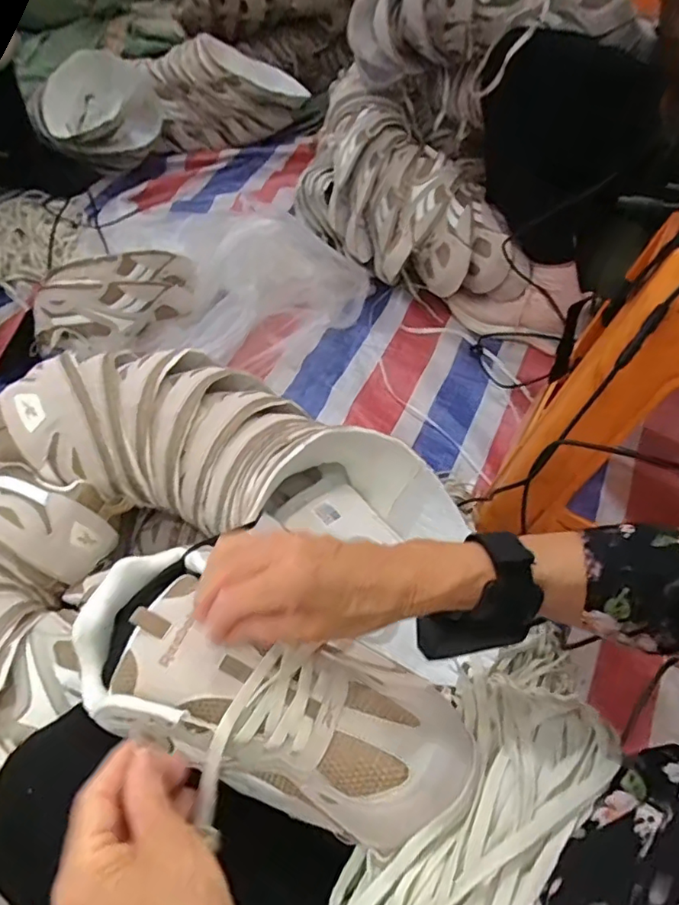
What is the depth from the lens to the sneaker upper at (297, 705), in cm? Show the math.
Edge pixels: (80, 609), (437, 816)
Physical span across the view: about 27.0 cm
Span in pixels = sqrt((437 - 80)^2 + (816 - 609)^2) = 413 px
Focal length: about 550 px
Depth = focal length * physical span / span in pixels = 550 * 27.0 / 413 = 36.0 cm
